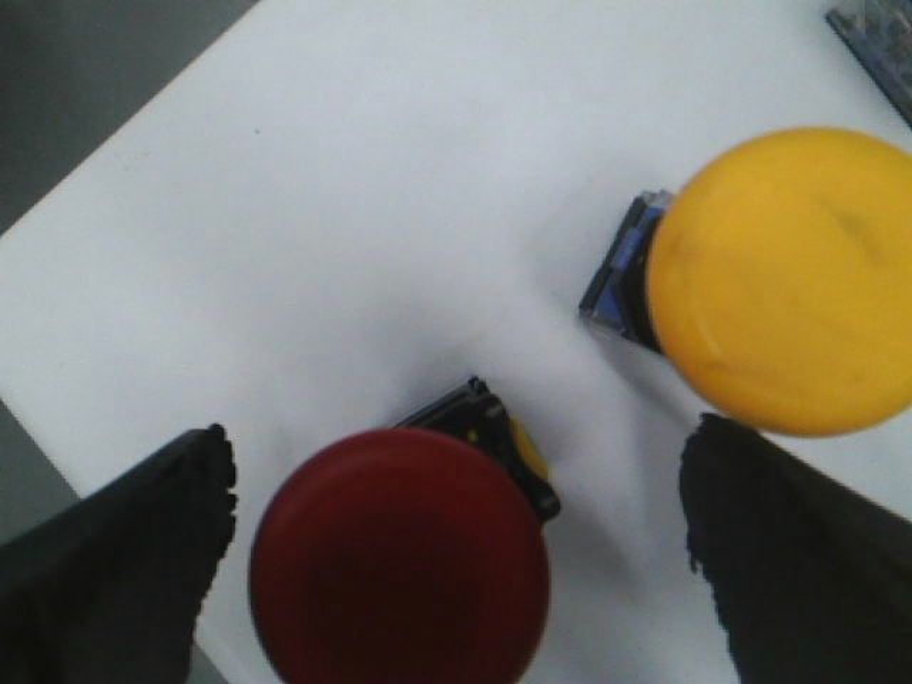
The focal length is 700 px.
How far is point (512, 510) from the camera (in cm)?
8.7
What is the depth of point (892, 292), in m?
0.083
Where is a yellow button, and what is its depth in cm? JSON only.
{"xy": [780, 274], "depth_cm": 8.4}
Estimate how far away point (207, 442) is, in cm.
10.7
